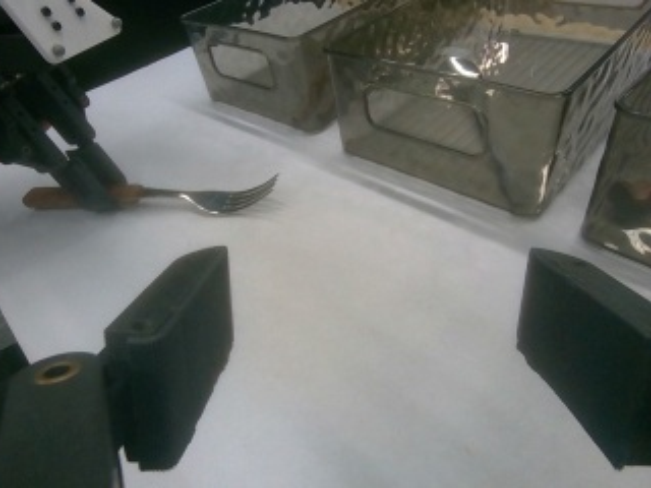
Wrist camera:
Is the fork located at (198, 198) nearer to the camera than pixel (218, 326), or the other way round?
pixel (218, 326)
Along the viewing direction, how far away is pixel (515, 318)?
about 206 mm
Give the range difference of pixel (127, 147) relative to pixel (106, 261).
about 107 mm
